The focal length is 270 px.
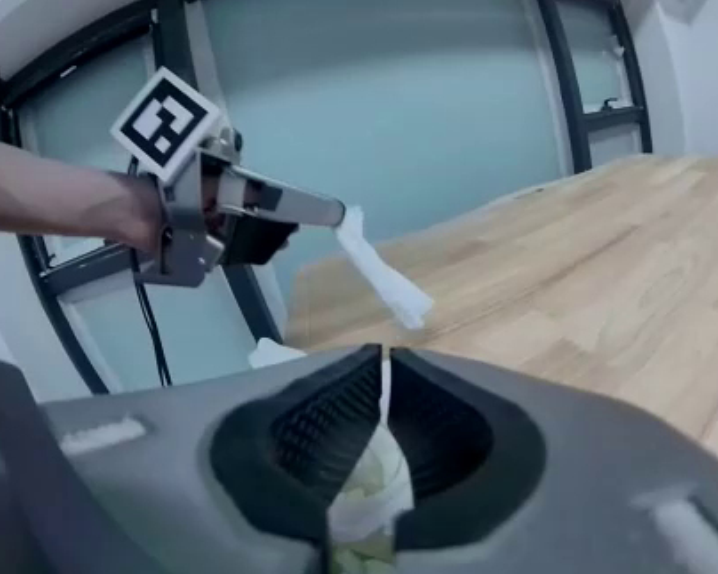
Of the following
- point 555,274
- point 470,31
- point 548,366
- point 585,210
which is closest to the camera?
point 548,366

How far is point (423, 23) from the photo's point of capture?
2.427ft

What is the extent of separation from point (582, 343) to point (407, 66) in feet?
3.600

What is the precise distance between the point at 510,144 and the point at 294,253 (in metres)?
1.096

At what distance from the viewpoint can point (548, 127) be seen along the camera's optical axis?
101.8 cm

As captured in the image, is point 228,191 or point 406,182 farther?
point 406,182

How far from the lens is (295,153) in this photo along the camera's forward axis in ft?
2.913

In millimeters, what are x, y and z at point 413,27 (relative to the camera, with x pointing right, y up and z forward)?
(207, 1026, 742)

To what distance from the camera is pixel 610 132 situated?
1.096 meters

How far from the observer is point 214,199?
0.654 feet

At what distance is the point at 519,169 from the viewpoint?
3.524 feet

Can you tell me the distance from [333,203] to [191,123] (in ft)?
0.424

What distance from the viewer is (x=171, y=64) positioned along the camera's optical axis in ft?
1.966

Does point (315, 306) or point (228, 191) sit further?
point (315, 306)

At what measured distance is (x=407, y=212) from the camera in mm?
1050

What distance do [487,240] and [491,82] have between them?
963 mm

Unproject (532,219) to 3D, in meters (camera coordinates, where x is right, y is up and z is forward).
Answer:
(0.377, 0.131, 0.504)

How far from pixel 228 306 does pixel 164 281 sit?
0.874 m

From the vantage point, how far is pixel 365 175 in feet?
3.152

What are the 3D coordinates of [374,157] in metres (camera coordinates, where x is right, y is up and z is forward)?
(0.054, 0.490, 0.939)

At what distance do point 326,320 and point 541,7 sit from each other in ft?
5.669

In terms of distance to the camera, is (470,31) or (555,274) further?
(470,31)

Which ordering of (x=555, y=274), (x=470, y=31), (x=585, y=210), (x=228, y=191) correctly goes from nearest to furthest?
(x=228, y=191), (x=555, y=274), (x=585, y=210), (x=470, y=31)
